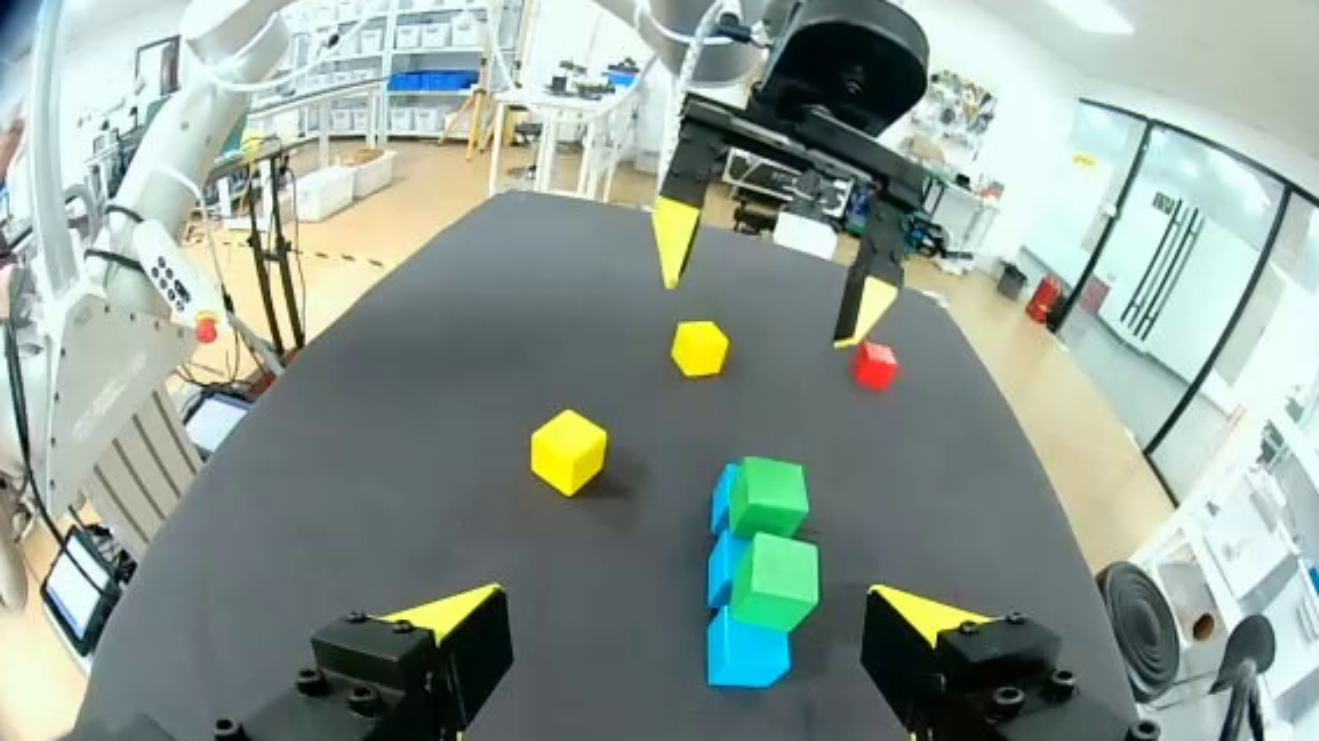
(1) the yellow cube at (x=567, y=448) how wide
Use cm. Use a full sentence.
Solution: Width-wise, the yellow cube at (x=567, y=448) comes in at 4.1 cm.
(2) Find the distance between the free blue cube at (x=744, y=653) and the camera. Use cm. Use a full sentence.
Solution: The free blue cube at (x=744, y=653) lies at roughly 19.3 cm from the camera.
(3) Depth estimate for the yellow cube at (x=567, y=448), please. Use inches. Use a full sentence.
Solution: The yellow cube at (x=567, y=448) lies at roughly 10.0 in from the camera.
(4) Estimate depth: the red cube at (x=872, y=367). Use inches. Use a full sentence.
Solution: Measured from the camera, the red cube at (x=872, y=367) is 16.9 in away.
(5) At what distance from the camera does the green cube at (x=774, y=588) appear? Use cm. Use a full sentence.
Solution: Seen from the camera, the green cube at (x=774, y=588) lies at a depth of 18.7 cm.
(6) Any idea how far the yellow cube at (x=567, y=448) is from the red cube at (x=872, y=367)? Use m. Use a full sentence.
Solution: Measured point to point, the yellow cube at (x=567, y=448) and the red cube at (x=872, y=367) are 0.292 m apart.
